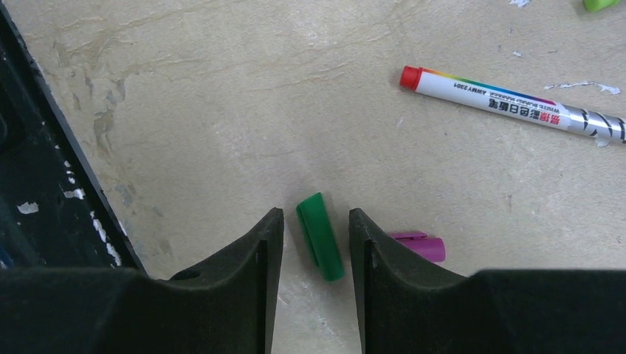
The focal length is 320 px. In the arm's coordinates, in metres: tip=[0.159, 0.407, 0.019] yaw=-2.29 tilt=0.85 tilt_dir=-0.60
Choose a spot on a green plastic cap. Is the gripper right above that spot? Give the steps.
Green plastic cap: pixel (314, 219)
Spot straight below the gripper: (315, 215)
Error right in the picture ≈ -0.001 m
Error up in the picture ≈ -0.002 m
Picture right, in the arm's axes = (cos(yaw), sin(yaw)) = (cos(-2.29), sin(-2.29)) = (-0.659, -0.752)
Picture up, in the arm's axes = (-sin(yaw), cos(yaw)) = (0.752, -0.659)
Move = error right · picture right + error up · picture up = -0.001 · (-0.659, -0.752) + (-0.002) · (0.752, -0.659) = (-0.001, 0.002) m
Goal = tip + move = (0.159, 0.407) + (-0.001, 0.002) = (0.158, 0.409) m
Distance to move = √((-0.001)² + 0.002²) = 0.002 m
Lined up (within 0.02 m)? 0.002 < 0.02, so yes
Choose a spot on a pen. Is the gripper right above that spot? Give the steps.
Pen: pixel (535, 110)
Spot straight below the gripper: (315, 215)
Error right in the picture ≈ 0.093 m
Error up in the picture ≈ 0.046 m
Picture right, in the arm's axes = (cos(yaw), sin(yaw)) = (cos(-2.29), sin(-2.29)) = (-0.659, -0.752)
Picture up, in the arm's axes = (-sin(yaw), cos(yaw)) = (0.752, -0.659)
Move = error right · picture right + error up · picture up = 0.093 · (-0.659, -0.752) + 0.046 · (0.752, -0.659) = (-0.027, -0.100) m
Goal = tip + move = (0.159, 0.407) + (-0.027, -0.100) = (0.132, 0.307) m
Distance to move = √((-0.027)² + (-0.100)²) = 0.104 m
Lined up (within 0.02 m)? 0.104 ≥ 0.02, so no
